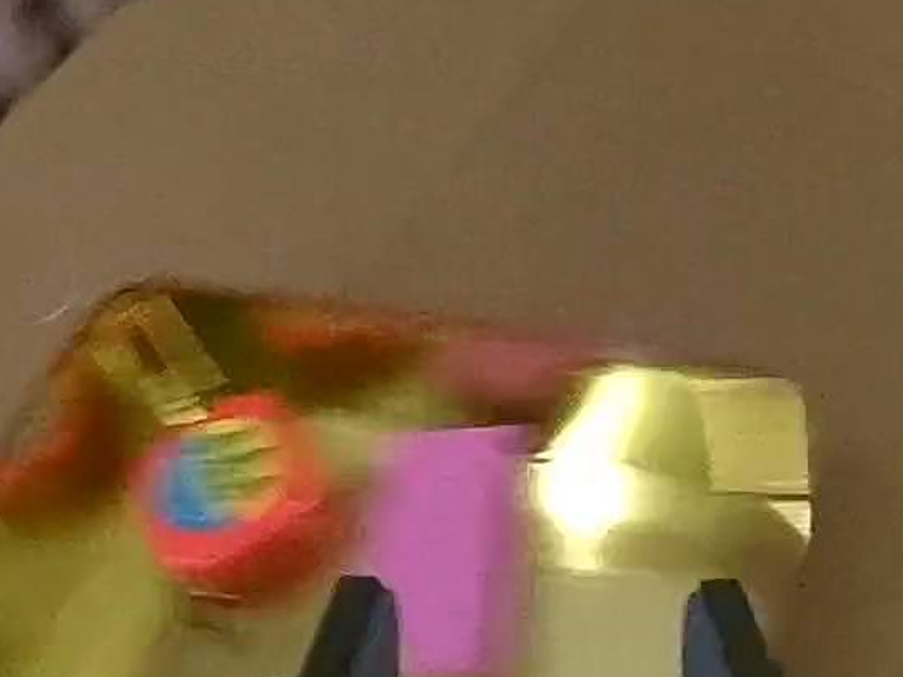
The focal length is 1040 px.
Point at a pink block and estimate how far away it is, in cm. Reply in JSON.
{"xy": [456, 572], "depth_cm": 23.1}
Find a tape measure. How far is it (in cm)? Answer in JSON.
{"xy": [231, 497], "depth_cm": 24.5}
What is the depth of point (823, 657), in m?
0.218
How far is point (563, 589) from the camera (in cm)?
22.7
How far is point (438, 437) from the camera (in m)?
0.254
